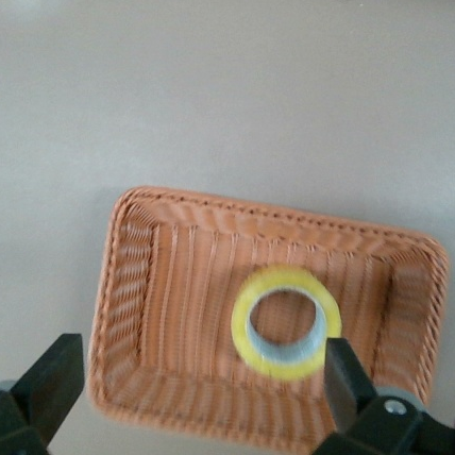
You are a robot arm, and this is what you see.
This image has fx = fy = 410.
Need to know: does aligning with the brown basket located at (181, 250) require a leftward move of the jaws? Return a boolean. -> true
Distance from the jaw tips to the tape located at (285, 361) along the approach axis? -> roughly 0.254 metres
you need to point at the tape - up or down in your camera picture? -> down
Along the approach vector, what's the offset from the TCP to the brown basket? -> roughly 0.311 metres
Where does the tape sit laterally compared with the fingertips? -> 0.067 metres right
